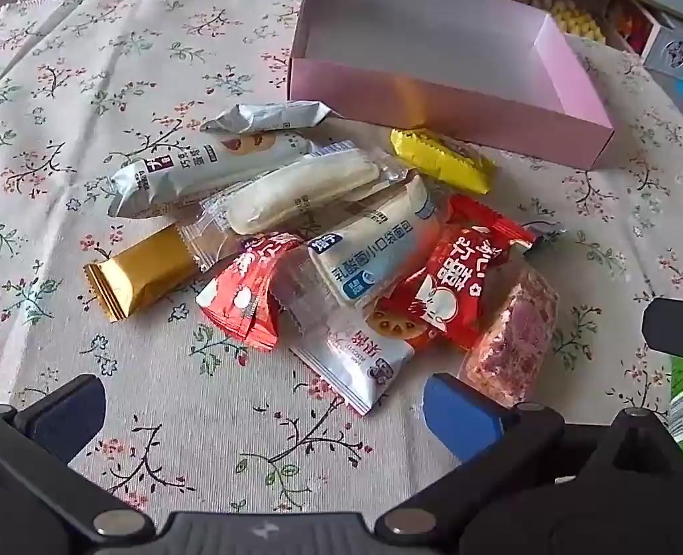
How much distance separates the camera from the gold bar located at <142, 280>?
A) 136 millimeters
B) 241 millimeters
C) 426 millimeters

B) 241 millimeters

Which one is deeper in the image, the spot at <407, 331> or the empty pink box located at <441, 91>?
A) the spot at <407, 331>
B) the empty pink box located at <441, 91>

B) the empty pink box located at <441, 91>

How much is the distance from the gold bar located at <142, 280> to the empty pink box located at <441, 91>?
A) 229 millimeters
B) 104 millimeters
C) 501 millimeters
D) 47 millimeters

A) 229 millimeters

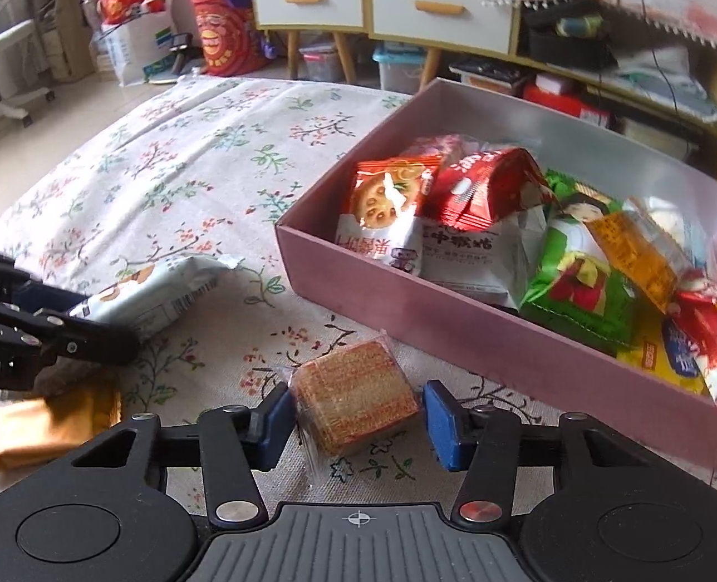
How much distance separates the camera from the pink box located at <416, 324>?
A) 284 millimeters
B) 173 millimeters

B) 173 millimeters

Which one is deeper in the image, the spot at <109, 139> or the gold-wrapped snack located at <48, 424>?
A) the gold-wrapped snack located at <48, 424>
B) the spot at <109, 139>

B) the spot at <109, 139>

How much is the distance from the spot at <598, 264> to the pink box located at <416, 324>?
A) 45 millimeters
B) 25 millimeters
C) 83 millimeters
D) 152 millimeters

C) 83 millimeters

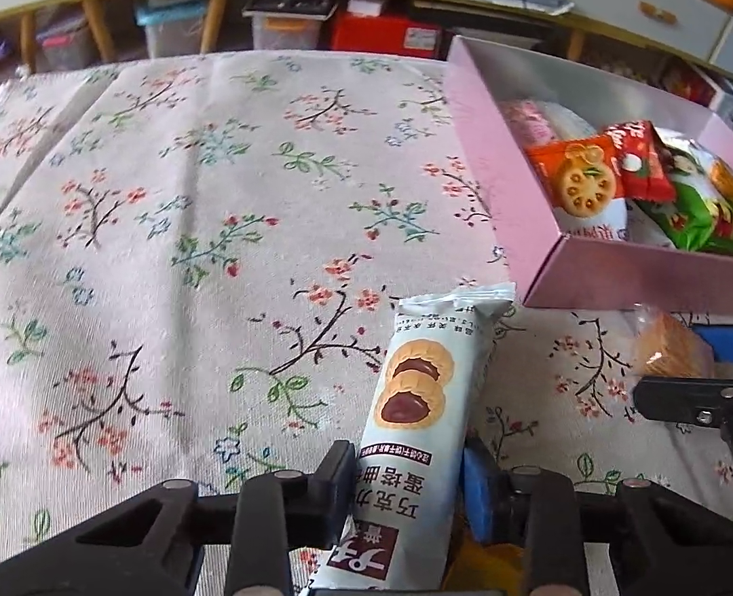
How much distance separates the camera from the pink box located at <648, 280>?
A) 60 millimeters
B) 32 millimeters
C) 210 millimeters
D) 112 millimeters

C) 210 millimeters

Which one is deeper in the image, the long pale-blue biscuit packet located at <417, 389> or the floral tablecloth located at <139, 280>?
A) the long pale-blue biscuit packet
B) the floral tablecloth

B) the floral tablecloth

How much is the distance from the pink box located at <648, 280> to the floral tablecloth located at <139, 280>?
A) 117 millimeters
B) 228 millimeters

B) 228 millimeters

